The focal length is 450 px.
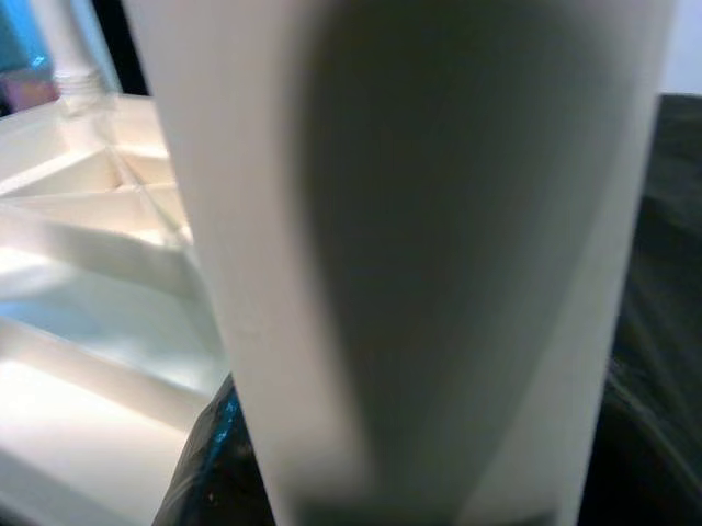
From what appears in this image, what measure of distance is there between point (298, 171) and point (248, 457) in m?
0.040

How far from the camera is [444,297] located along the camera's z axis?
50mm

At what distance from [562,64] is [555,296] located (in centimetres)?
2.6

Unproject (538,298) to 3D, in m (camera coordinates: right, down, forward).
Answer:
(0.022, 0.005, 0.052)

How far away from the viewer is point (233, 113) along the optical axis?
0.047m

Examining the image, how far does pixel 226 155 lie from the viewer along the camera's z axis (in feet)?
0.162

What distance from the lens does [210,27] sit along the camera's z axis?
0.144 feet

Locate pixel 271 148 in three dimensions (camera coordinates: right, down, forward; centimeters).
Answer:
(-0.9, -1.2, 4.7)

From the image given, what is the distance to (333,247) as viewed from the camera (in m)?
0.048

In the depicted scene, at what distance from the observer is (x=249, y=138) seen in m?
0.047

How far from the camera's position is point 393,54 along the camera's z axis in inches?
1.63

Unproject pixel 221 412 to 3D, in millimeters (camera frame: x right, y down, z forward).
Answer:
(-19, 22, 65)

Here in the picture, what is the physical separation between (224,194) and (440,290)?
2.7 cm

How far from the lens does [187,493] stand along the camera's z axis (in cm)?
5.6

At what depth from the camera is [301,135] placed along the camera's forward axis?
4.5 cm

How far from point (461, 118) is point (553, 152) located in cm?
1.1
